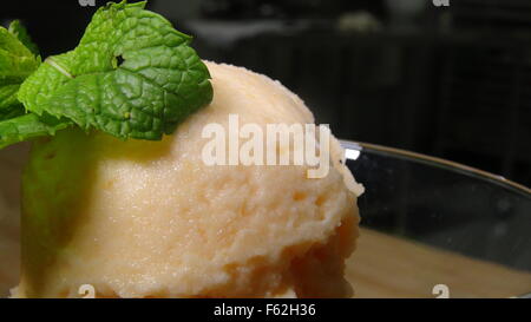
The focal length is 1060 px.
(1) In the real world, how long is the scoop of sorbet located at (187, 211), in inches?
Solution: ~2.1 inches.
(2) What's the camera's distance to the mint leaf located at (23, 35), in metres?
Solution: ~0.196 metres.
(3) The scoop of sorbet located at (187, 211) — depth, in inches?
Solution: ~6.8 inches.
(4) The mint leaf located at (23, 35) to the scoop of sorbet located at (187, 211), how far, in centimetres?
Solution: ~5.1 centimetres.
